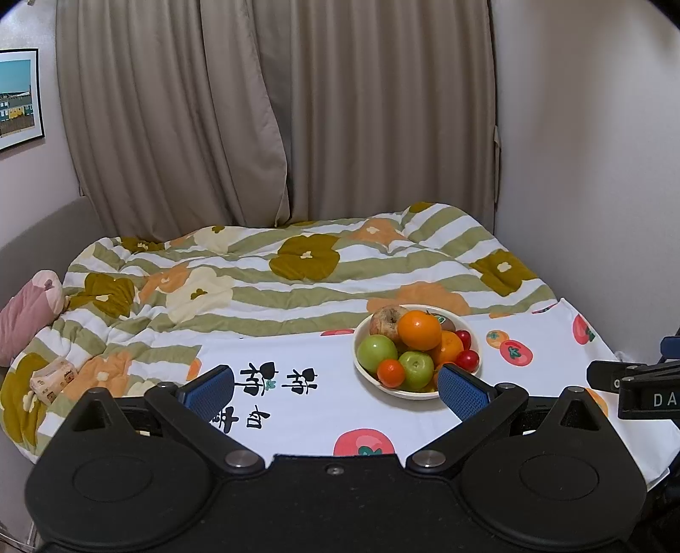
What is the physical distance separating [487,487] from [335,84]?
4.647ft

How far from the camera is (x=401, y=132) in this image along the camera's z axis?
127.9 cm

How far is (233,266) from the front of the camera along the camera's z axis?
110.1 centimetres

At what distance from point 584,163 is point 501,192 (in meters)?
0.598

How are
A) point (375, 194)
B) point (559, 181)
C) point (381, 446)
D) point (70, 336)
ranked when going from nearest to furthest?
point (381, 446) < point (70, 336) < point (559, 181) < point (375, 194)

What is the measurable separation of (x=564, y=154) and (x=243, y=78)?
49.03 inches

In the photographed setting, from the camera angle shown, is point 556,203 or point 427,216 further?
point 427,216

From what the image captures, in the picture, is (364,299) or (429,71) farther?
(429,71)

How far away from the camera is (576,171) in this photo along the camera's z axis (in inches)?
31.28

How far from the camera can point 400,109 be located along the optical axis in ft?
3.980

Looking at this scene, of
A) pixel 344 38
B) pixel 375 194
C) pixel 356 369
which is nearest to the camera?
pixel 356 369

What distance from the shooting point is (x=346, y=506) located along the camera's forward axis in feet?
0.160

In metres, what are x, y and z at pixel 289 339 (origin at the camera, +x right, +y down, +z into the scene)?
(-0.078, 0.075, 0.539)

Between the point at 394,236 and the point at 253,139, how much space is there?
695 millimetres

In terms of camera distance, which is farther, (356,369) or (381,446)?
(356,369)

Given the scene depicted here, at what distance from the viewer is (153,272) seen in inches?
45.26

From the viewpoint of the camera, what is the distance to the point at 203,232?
136.8 cm

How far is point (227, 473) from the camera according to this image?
57 millimetres

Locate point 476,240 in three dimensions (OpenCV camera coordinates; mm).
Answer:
(530, -204, 1090)

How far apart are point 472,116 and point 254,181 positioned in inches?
41.21

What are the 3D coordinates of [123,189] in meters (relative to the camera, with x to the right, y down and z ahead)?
(-1.075, -0.540, 1.285)

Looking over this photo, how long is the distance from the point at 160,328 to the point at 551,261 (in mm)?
1439

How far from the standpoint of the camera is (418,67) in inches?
42.46
